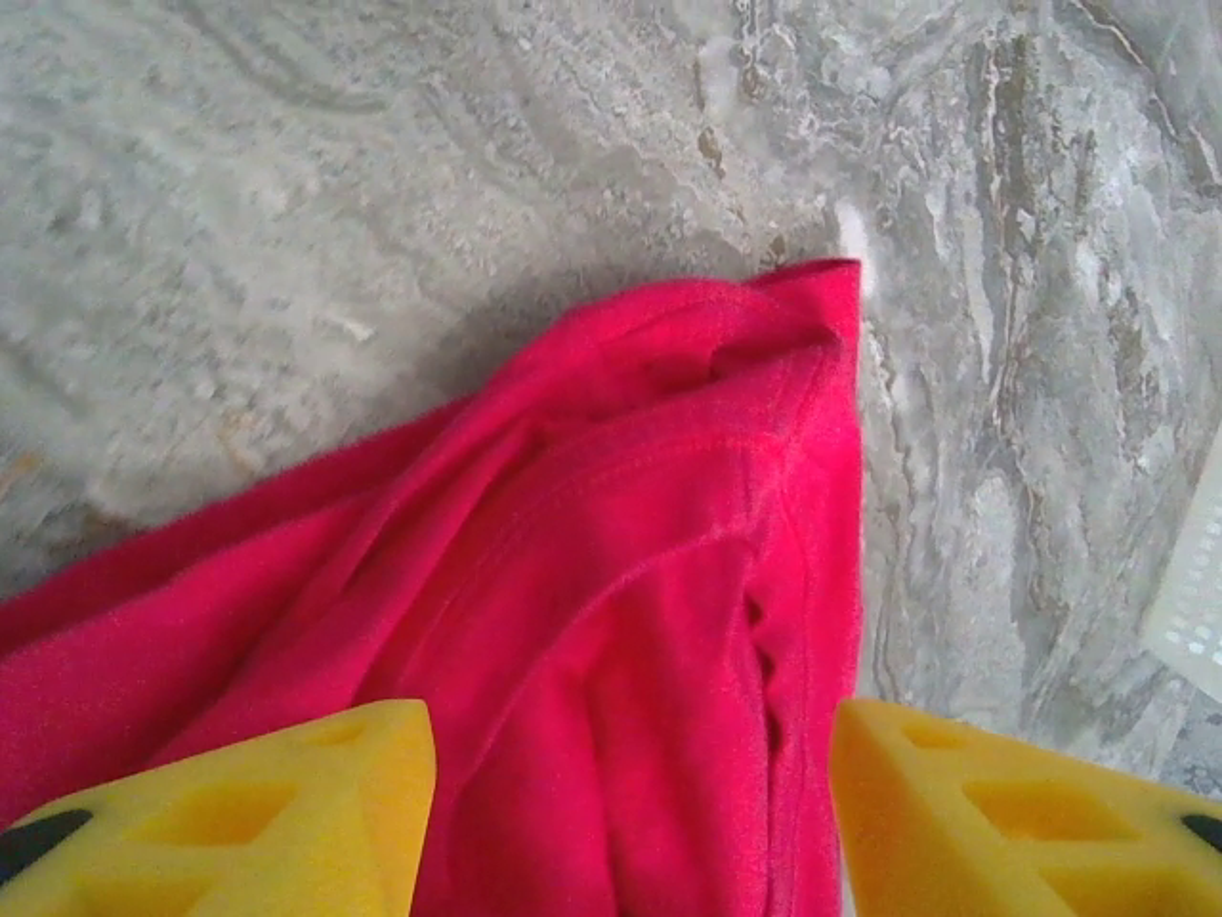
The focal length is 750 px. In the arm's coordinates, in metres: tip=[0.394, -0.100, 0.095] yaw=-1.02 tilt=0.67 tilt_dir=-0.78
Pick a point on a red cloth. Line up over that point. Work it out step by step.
Red cloth: at (596, 558)
Going straight down, the gripper lands at: (436, 577)
Error right in the image ≈ 0.026 m
Error up in the image ≈ 0.002 m
Image right, in the arm's axes = (cos(yaw), sin(yaw)) = (cos(-1.02), sin(-1.02)) = (0.523, -0.852)
Image up, in the arm's axes = (-sin(yaw), cos(yaw)) = (0.852, 0.523)
Move = error right × image right + error up × image up = 0.026 × (0.523, -0.852) + 0.002 × (0.852, 0.523) = (0.015, -0.021) m
Goal = tip + move = (0.394, -0.100) + (0.015, -0.021) = (0.409, -0.121) m
Length of the move = √(0.015² + (-0.021)²) = 0.026 m
Lined up to begin with (within 0.02 m)? 0.026 ≥ 0.02, so no
